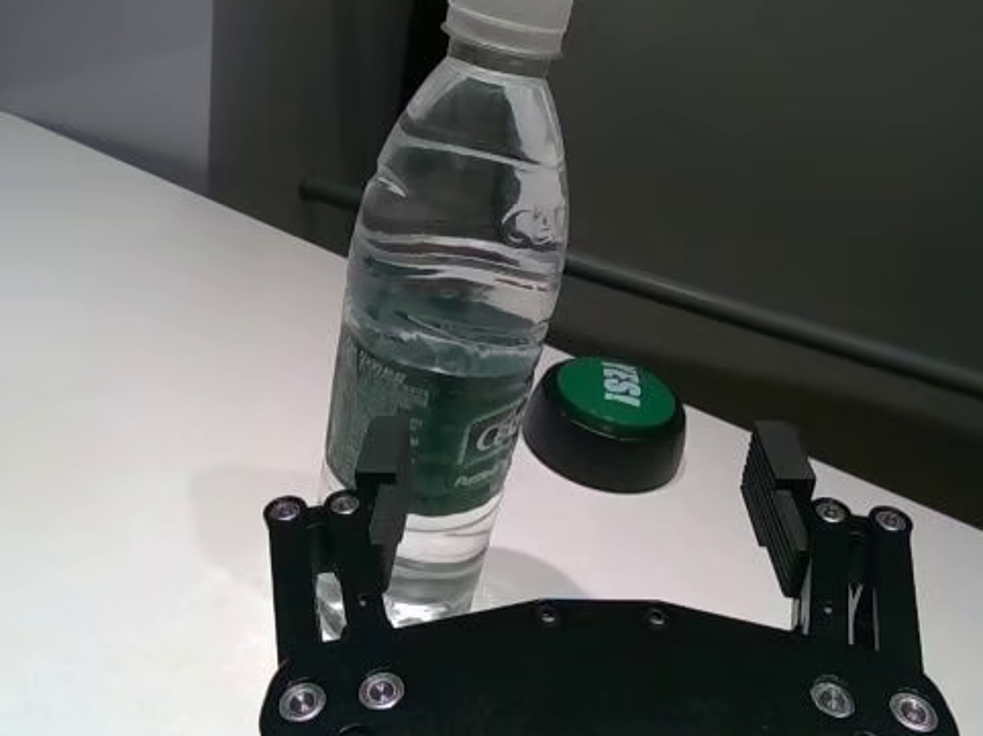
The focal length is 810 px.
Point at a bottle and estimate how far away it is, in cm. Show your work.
Pixel: (451, 314)
Endpoints: (348, 271), (554, 312)
Apparent size = √((554 − 348)² + (312 − 271)²) = 210 px
Actual size ≈ 6.3 cm
Depth = focal length × actual size ÷ apparent size = 810 × 6.3 ÷ 210 = 24.3 cm
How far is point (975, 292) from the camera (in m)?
0.872
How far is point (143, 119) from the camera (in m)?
0.652
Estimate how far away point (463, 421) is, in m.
0.247
